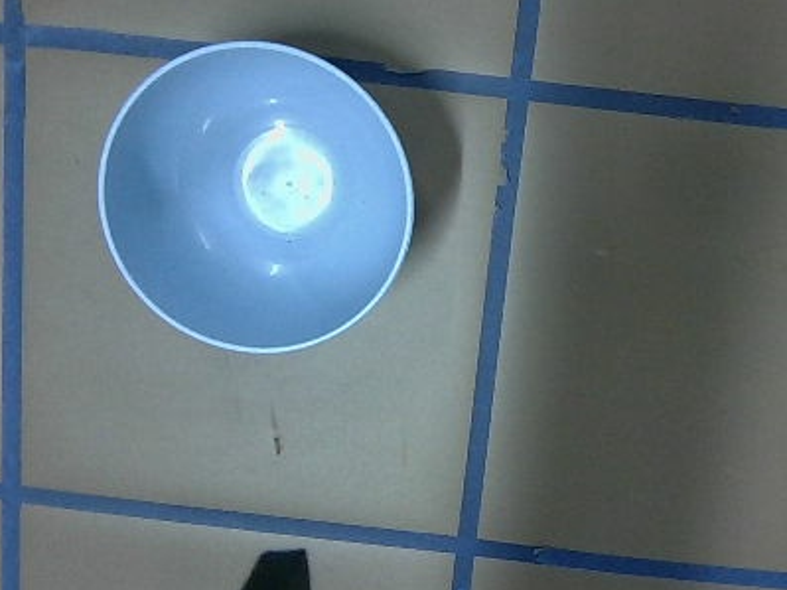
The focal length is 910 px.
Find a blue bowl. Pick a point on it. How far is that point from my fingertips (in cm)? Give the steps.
Where the fingertips would meet: at (583, 564), depth: about 16.0 cm
Blue bowl: at (259, 194), depth: about 43.7 cm
Forward = object depth - fingertip depth = 43.7 - 16.0 = 27.7 cm
Right of the fingertips: about -13.3 cm
Down from the fingertips: about -7.8 cm
Straight-line distance = sqrt(forward^2 + right^2 + down^2) = sqrt(27.7^2 + (-13.3)^2 + (-7.8)^2) = 31.7 cm
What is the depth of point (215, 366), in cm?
46.4
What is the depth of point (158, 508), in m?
0.480
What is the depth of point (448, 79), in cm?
43.3
